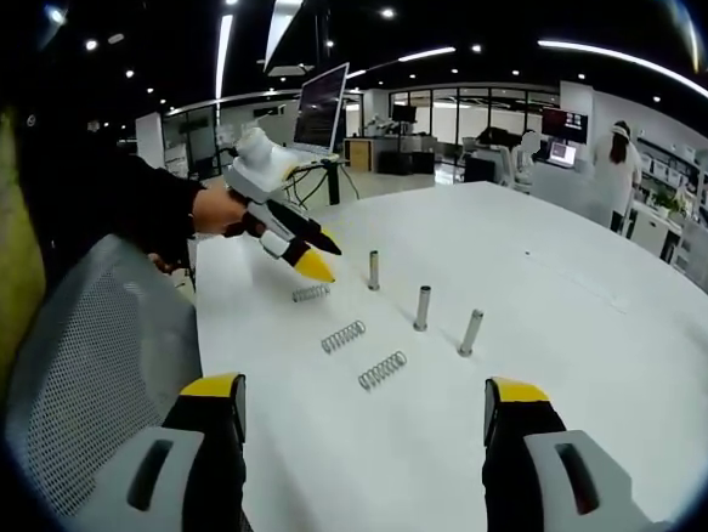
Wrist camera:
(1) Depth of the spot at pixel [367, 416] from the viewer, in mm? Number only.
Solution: 200
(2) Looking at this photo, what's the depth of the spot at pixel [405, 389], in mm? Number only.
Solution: 223
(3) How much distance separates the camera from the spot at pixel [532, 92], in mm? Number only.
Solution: 3575
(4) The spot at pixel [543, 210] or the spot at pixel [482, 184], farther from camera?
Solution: spot at pixel [482, 184]
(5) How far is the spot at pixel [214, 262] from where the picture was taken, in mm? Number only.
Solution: 459
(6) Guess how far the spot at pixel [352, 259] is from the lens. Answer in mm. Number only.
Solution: 448
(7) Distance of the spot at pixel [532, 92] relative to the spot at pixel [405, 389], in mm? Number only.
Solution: 6390
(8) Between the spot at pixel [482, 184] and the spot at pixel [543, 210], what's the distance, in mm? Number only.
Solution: 355
